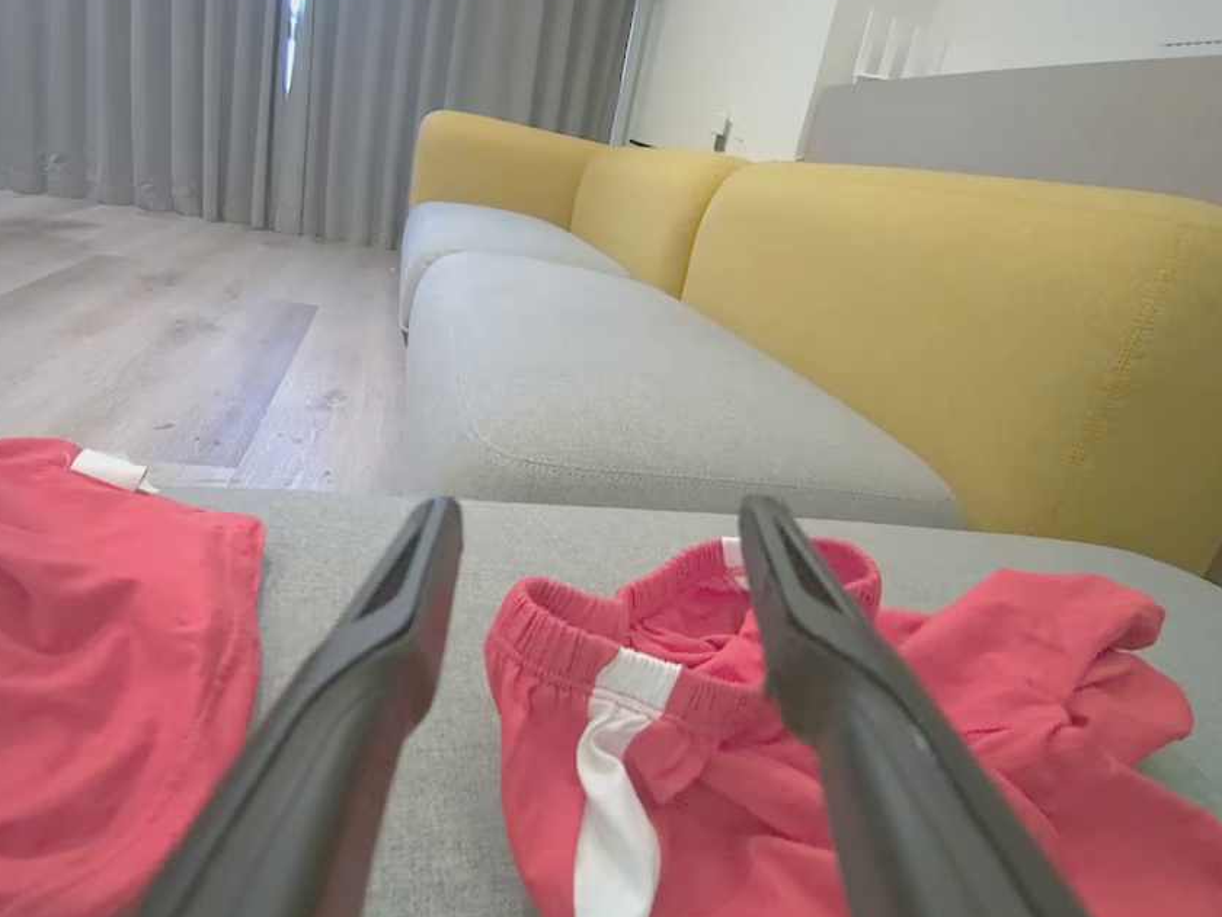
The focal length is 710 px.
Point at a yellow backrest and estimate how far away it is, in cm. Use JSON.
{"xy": [1069, 331], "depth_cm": 71.5}
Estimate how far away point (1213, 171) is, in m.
0.879
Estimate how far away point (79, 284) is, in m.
1.934
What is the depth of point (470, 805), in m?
0.217
